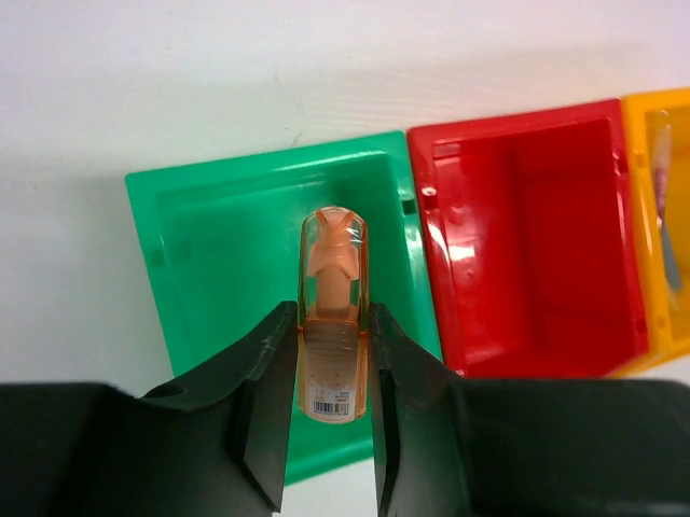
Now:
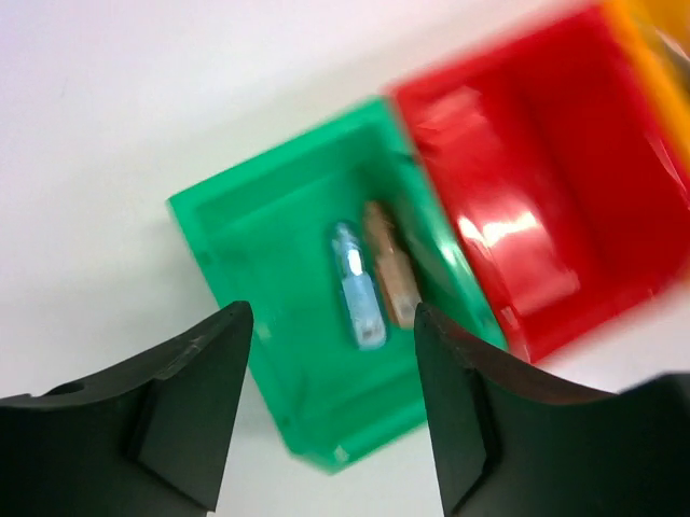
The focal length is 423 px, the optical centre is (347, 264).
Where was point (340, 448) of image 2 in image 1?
hidden
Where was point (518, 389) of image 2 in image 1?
on the gripper
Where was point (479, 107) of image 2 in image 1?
[472, 161]
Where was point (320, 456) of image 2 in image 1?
hidden
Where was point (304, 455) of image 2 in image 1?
hidden
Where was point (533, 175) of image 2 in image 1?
[500, 241]
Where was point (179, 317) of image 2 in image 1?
[91, 297]
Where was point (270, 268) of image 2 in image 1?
[215, 268]
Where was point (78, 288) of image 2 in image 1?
out of view
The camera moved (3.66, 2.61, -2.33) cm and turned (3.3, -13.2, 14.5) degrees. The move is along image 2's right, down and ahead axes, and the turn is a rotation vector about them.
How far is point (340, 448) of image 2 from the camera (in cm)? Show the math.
Same point in image 1: hidden, so can't triangulate
Depth by eye: about 23.8 cm
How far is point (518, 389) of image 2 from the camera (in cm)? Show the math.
Same point in image 1: it moves with the camera, so can't triangulate
Depth by eye: about 7.0 cm
